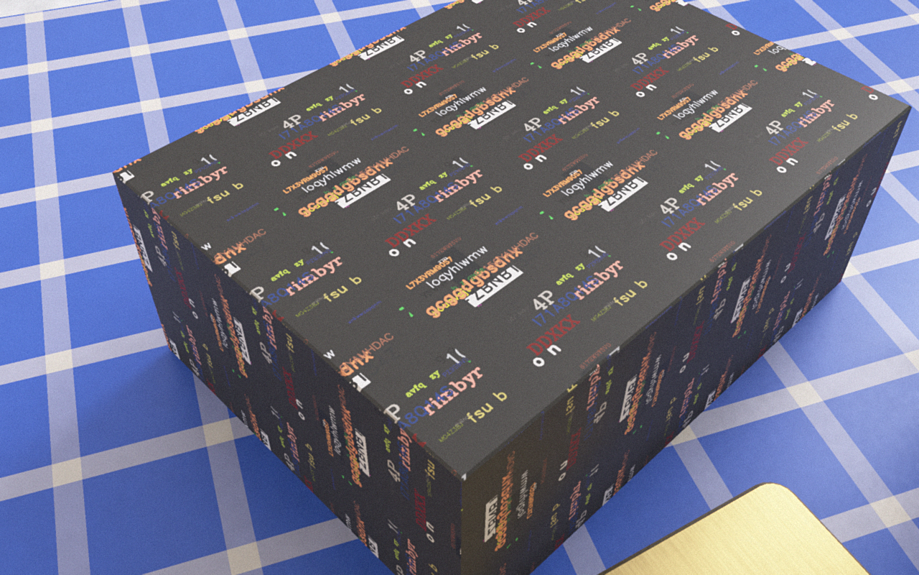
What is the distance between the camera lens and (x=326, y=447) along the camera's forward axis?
0.308m

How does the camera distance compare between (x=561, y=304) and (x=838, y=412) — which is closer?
(x=561, y=304)

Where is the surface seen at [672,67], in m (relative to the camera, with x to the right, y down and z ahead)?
(0.081, -0.083, 0.370)

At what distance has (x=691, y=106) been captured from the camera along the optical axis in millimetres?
352

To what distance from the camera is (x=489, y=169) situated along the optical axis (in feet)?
1.072

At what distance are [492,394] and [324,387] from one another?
0.051 m

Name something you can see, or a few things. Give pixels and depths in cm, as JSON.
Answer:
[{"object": "box", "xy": [505, 257], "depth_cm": 29.8}]

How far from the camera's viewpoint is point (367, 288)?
0.288 meters

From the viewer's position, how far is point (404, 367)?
26.8cm

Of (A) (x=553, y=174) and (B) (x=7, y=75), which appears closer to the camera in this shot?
(A) (x=553, y=174)

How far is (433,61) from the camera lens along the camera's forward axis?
372mm

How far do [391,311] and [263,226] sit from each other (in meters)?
0.056

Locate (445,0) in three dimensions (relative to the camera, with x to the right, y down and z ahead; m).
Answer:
(-0.008, -0.171, 0.581)

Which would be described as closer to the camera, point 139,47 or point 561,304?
point 561,304

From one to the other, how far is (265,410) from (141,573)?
66 millimetres

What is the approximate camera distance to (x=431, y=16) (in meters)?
0.394

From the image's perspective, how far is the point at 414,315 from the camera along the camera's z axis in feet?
0.922

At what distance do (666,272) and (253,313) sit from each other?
12.5 centimetres
